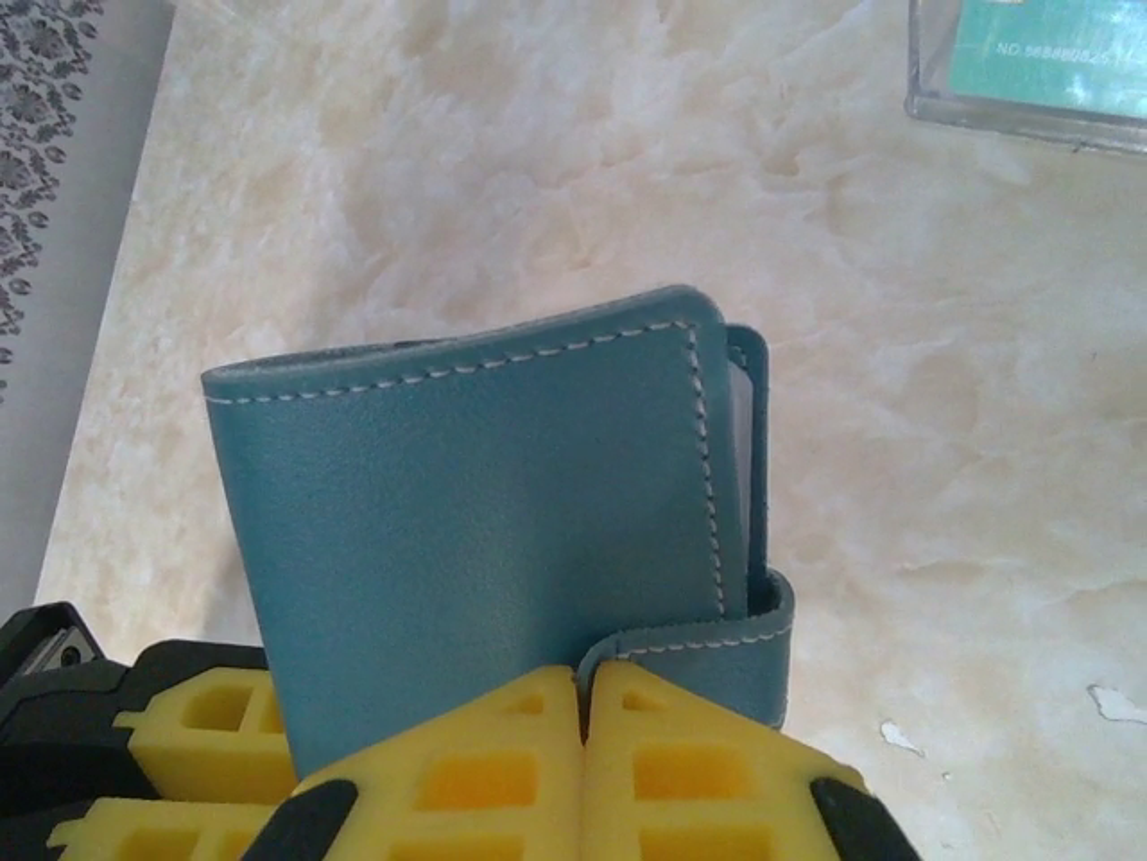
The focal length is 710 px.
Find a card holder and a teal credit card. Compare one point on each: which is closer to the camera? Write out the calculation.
Card holder: at (479, 510), depth ≈ 8.5 cm
Teal credit card: at (1072, 54), depth ≈ 18.1 cm
Depths: 8.5 < 18.1
Answer: card holder
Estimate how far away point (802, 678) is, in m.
0.210
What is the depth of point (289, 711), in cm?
10.2
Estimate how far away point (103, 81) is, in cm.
62.4
